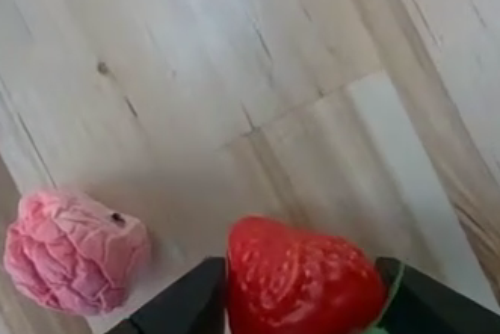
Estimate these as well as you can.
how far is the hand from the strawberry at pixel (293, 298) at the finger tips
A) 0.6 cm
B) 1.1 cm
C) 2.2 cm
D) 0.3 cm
C
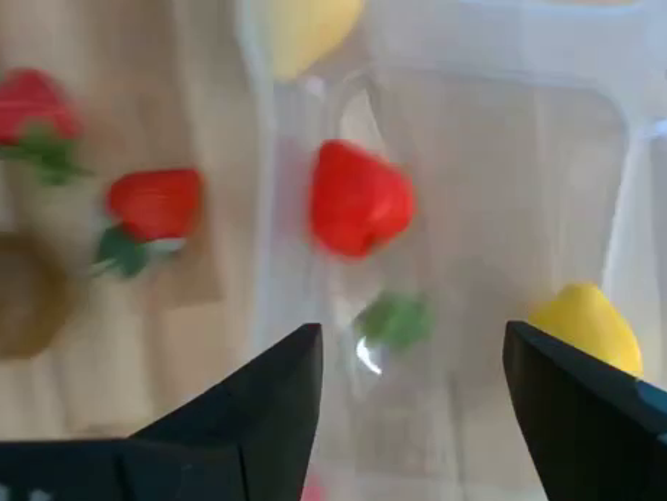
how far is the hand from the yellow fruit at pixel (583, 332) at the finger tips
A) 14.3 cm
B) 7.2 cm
B
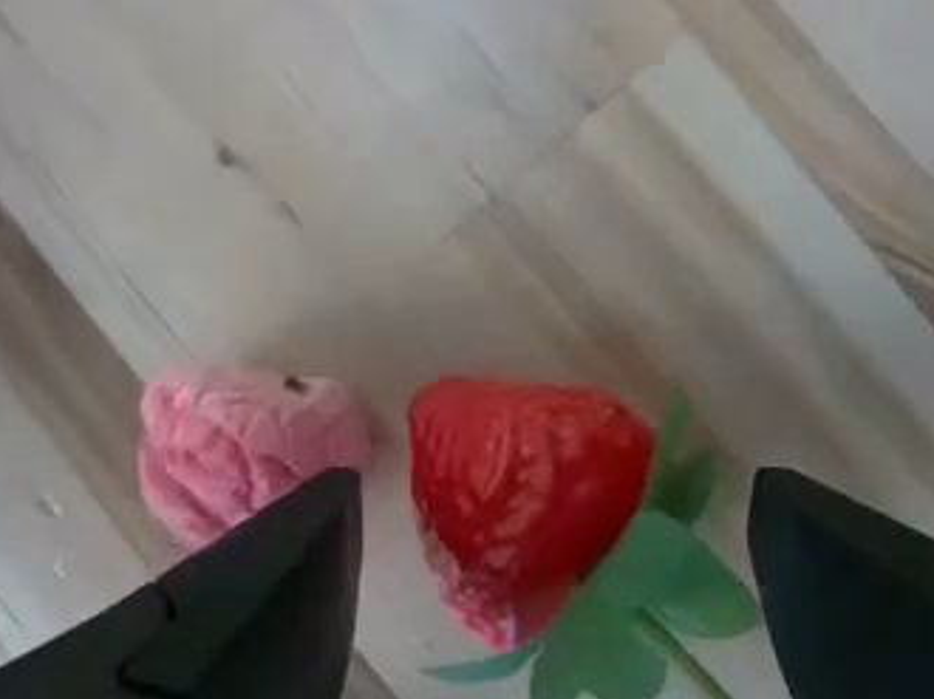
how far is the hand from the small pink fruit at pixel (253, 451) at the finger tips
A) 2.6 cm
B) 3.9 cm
B
